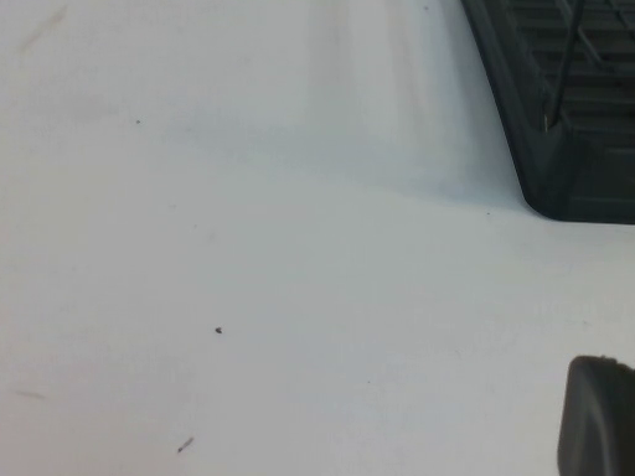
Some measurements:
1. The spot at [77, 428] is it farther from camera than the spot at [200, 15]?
no
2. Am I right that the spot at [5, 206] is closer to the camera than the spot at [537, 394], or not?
no
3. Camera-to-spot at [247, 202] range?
37.0 centimeters
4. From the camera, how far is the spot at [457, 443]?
26.7 centimeters
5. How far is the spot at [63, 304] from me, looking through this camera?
32.4 centimeters
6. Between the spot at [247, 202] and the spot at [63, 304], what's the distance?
9.7 centimeters
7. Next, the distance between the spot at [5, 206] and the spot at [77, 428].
14.1 centimeters
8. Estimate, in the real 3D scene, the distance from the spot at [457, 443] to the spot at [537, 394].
3.9 centimeters
